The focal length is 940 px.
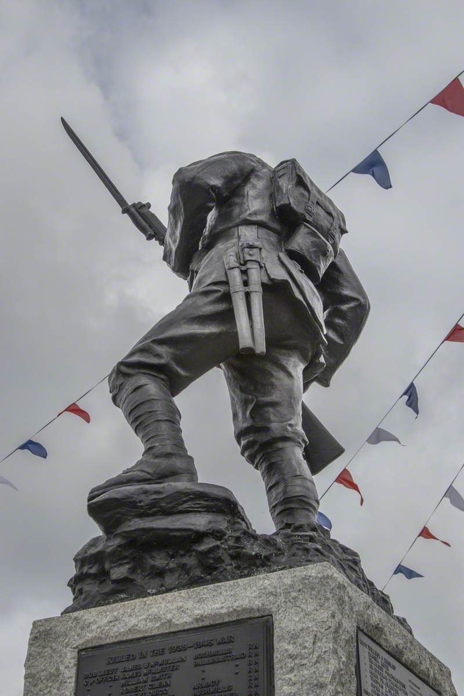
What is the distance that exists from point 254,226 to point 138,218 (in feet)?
4.43

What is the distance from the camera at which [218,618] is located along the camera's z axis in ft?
11.7

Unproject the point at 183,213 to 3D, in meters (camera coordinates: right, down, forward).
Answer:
(-0.25, -0.70, 4.89)

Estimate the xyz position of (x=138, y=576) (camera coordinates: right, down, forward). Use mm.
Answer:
(-383, 936, 3830)

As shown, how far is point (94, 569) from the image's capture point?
12.8 ft

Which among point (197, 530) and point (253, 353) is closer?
point (197, 530)

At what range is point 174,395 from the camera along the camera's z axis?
4.49 m

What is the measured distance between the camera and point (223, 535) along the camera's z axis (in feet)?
12.6

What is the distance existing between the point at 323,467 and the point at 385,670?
1450mm

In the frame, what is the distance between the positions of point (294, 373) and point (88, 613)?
164cm

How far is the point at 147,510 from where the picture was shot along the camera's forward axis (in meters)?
3.88

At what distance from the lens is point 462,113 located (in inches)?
255

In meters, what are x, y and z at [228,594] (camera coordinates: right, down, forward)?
(-0.01, 0.95, 3.61)

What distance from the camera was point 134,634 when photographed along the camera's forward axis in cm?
368

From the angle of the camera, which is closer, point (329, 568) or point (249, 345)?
point (329, 568)

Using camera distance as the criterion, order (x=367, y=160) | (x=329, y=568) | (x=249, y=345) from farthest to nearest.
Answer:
(x=367, y=160), (x=249, y=345), (x=329, y=568)

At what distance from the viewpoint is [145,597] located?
12.4ft

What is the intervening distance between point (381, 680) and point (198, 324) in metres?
1.78

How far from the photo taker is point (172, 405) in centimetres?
431

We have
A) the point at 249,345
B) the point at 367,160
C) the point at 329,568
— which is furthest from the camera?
the point at 367,160

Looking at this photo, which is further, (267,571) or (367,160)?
(367,160)

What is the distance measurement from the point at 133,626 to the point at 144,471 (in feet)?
2.15

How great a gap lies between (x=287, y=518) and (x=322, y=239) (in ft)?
4.88
